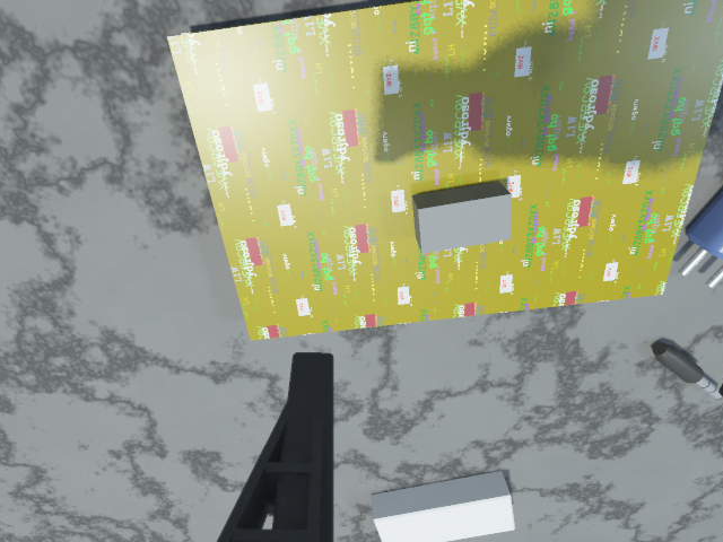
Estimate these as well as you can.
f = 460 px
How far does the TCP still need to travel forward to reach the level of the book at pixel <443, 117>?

Roughly 12.1 cm.

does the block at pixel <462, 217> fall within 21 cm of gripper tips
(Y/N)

Y.

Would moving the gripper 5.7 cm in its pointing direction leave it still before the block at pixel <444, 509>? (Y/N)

Y.

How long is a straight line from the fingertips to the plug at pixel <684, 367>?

Roughly 24.4 cm.

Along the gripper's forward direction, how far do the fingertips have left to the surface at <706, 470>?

Roughly 15.2 cm.

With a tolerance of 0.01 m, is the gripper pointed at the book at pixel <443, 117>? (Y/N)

N.

